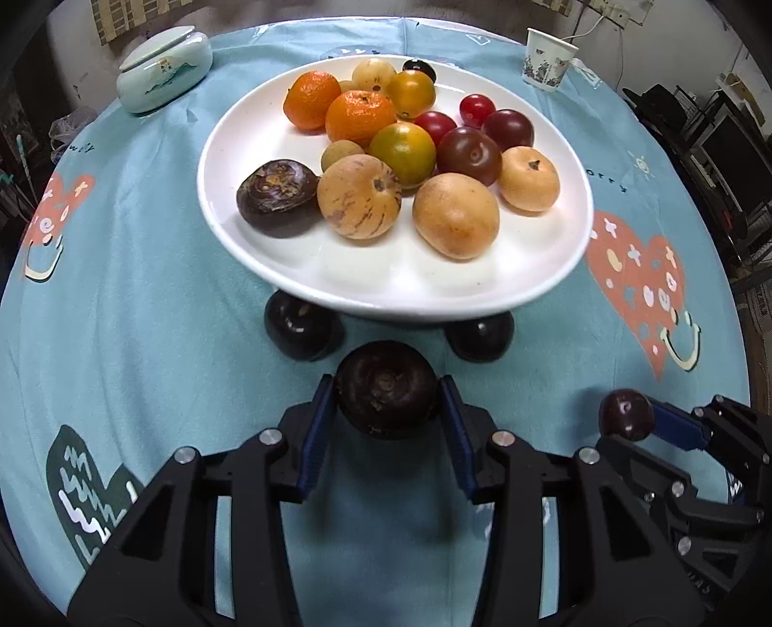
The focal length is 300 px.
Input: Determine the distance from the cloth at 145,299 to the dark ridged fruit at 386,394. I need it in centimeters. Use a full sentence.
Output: The cloth at 145,299 and the dark ridged fruit at 386,394 are 15 cm apart.
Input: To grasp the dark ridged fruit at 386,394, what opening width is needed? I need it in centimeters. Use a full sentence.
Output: The physical width of the dark ridged fruit at 386,394 comes out to 4 cm.
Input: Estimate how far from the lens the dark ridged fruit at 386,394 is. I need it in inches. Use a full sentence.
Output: The dark ridged fruit at 386,394 lies at roughly 4 in from the camera.
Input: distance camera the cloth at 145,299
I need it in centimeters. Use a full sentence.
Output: Along the camera's viewing axis, the cloth at 145,299 is 13 cm out.
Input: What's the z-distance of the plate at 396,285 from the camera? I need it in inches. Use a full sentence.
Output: The plate at 396,285 has a depth from the camera of 6 in.
